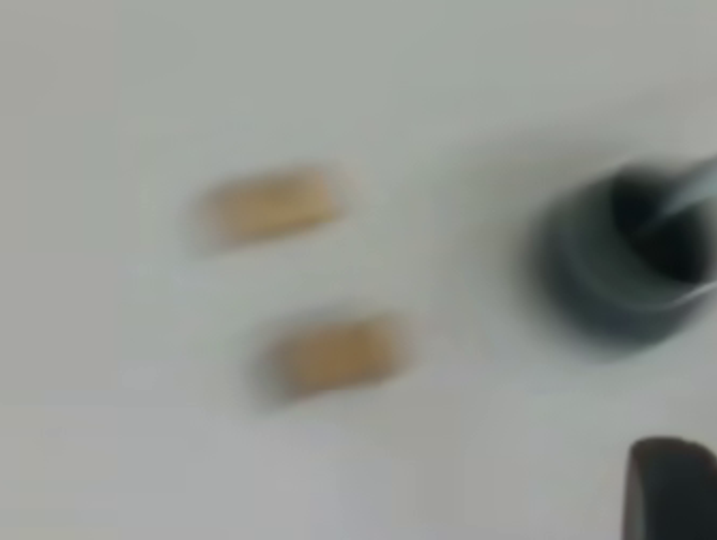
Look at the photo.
Input: Quick one: depth of pixel (566, 189)? Tell me briefly.
Output: Around 72.2 centimeters.
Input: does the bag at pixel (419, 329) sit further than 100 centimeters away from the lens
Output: I don't see the bag anywhere in the frame.
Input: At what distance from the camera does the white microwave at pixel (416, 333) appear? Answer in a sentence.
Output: This photo doesn't show any white microwave.
Input: What is the distance between pixel (123, 258) and pixel (46, 20), measured point to point? Tell me briefly.
Output: Approximately 14.2 centimeters.
